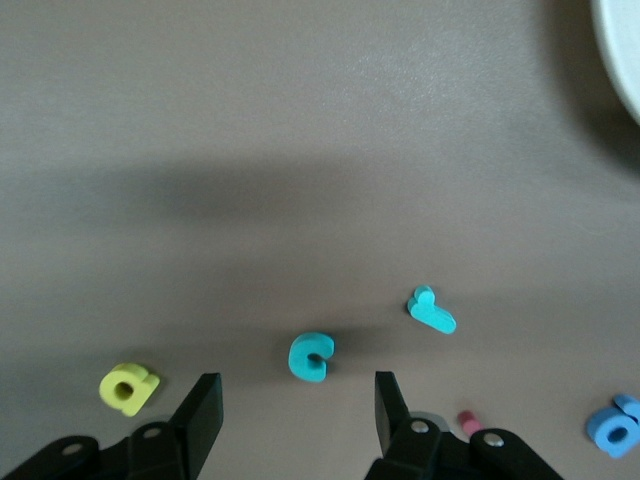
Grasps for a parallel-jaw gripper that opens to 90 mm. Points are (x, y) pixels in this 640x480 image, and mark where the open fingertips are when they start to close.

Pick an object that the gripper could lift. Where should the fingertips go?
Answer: [[399, 331], [459, 289]]

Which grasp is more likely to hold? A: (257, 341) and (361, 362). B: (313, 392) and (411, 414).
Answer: A

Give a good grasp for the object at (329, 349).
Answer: [[269, 350], [351, 355]]

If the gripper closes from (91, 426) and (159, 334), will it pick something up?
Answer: Yes

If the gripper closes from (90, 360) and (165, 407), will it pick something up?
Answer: Yes

